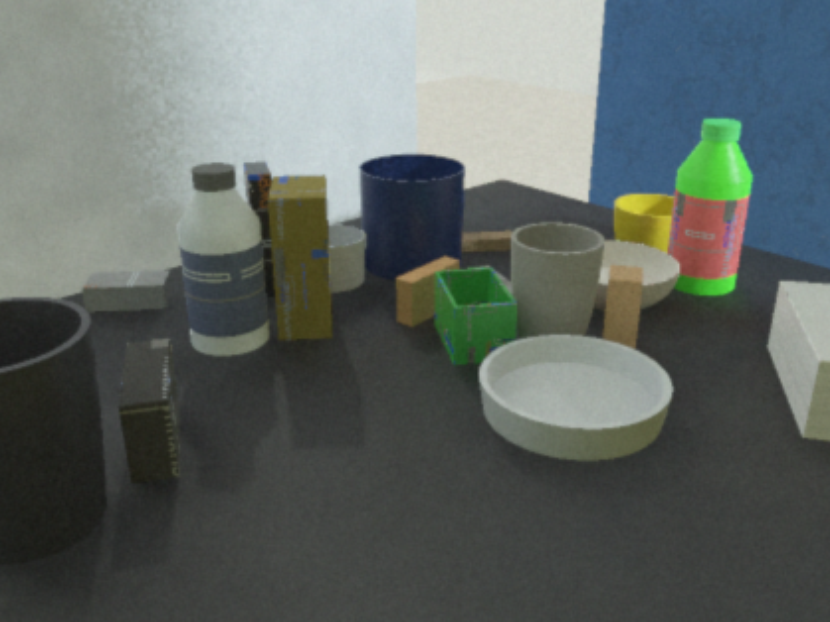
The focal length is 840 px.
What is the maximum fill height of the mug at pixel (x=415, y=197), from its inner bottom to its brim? 9.0 centimetres
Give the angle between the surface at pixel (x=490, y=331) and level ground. 90°
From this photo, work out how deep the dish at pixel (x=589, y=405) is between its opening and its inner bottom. 1.8 centimetres
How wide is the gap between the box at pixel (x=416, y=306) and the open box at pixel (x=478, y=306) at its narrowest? 0.9 centimetres
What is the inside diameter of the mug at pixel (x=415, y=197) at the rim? 9.2 centimetres
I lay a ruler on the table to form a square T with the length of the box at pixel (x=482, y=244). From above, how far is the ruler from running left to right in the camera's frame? 83°
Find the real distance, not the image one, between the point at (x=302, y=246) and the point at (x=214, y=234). 6.4 centimetres
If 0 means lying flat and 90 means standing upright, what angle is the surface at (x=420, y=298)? 90°
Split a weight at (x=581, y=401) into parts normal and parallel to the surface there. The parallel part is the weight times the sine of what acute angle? 0°
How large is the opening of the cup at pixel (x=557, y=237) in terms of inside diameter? 6.0 centimetres
